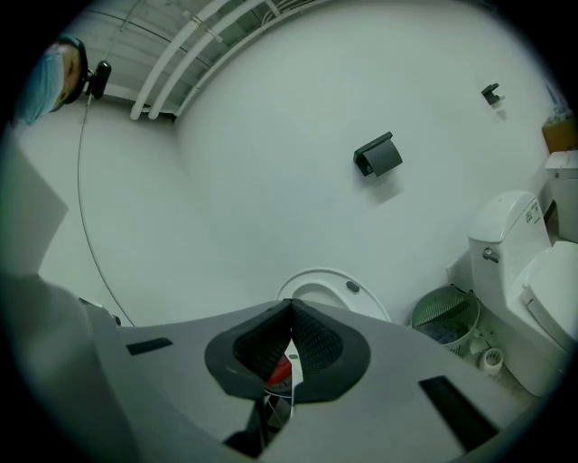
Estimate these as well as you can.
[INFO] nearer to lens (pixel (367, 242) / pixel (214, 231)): Pixel (367, 242)
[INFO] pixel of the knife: Not visible
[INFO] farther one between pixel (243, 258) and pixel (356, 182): Pixel (243, 258)
